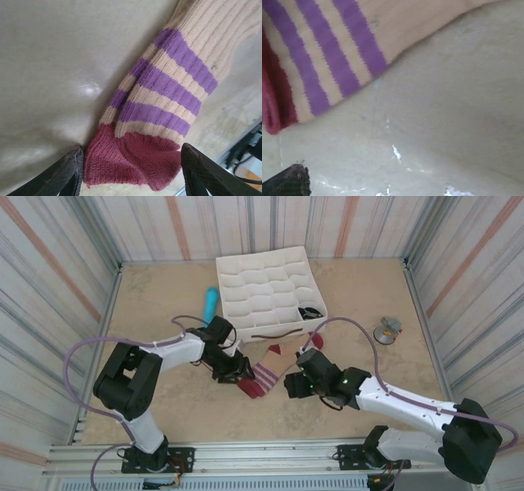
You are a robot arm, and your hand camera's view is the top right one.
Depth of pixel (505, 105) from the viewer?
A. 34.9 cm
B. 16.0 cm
B. 16.0 cm
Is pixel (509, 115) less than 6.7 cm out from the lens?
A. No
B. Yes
A. No
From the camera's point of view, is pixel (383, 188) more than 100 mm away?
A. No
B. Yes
B. Yes
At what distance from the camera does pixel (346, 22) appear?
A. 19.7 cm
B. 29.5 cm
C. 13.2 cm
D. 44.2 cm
A. 19.7 cm
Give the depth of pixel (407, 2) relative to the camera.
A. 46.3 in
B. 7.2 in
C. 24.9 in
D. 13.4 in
B. 7.2 in
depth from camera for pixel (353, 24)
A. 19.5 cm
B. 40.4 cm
A. 19.5 cm
